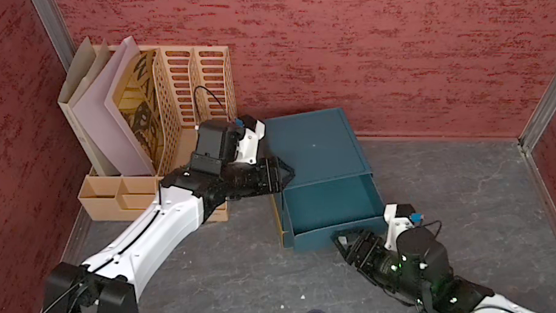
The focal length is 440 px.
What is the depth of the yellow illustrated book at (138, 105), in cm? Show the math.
Edge pixels: (133, 56), (143, 154)
True span ≈ 22.5 cm
Span in the image = √((143 - 133)² + (154 - 56)²) = 99 px
Depth = focal length × true span / span in the image = 440 × 22.5 / 99 = 100.0 cm
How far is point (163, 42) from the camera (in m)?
1.042
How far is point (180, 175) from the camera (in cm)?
64.9
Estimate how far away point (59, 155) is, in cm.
102.5
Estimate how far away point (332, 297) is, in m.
0.940
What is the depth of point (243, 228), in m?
1.048
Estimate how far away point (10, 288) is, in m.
0.856
